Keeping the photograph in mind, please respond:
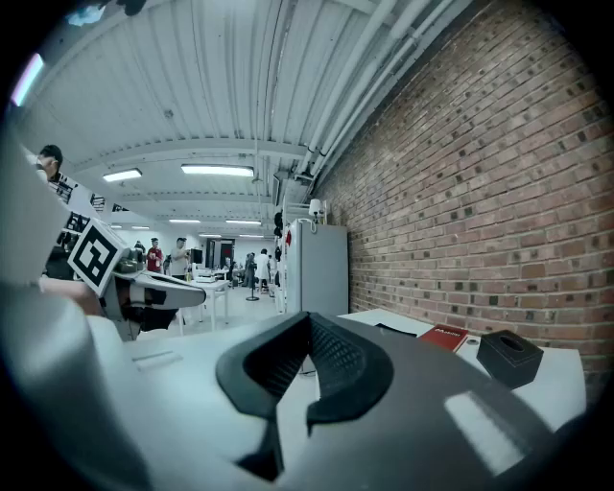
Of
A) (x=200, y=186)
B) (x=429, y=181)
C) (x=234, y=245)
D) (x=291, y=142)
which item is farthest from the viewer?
(x=234, y=245)

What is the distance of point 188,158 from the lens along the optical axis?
189.6 centimetres

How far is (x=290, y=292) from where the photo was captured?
143.6 centimetres

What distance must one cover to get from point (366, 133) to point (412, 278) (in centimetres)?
137.9

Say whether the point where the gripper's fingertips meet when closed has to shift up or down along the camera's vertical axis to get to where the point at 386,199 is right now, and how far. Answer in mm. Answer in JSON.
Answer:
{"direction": "up", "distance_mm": 384}

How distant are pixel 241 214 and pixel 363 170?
12.600ft

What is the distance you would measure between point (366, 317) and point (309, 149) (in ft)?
6.055

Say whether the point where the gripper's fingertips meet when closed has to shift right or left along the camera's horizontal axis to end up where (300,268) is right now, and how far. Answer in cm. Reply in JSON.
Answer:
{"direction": "left", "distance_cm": 7.7}

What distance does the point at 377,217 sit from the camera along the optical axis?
1121 millimetres

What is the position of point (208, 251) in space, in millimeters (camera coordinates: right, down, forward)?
(-3170, 278, 3980)

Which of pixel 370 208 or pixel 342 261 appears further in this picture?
pixel 342 261

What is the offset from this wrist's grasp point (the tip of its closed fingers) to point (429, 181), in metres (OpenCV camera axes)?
(0.697, -0.408, 0.559)

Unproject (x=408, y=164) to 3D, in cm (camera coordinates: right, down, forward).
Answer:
(65.7, -52.7, 79.6)

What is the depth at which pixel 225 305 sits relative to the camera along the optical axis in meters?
2.438

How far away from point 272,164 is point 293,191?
2.094ft

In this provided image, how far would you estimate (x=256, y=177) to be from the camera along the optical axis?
2252 mm

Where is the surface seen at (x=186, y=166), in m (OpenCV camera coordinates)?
(-1.841, -1.140, 1.619)

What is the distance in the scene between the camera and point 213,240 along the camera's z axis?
399.8cm

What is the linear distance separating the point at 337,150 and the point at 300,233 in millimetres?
1351

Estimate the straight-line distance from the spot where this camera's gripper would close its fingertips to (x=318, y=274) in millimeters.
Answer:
1224

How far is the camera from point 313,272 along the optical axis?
4.237 feet

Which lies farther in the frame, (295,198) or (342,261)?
(295,198)

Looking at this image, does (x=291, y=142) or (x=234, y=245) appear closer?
(x=291, y=142)

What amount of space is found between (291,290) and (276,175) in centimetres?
199.9

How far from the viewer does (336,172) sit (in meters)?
1.863

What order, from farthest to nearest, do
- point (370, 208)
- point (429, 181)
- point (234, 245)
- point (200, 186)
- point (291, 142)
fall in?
point (234, 245) > point (200, 186) > point (291, 142) > point (370, 208) > point (429, 181)

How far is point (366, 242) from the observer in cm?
126.4
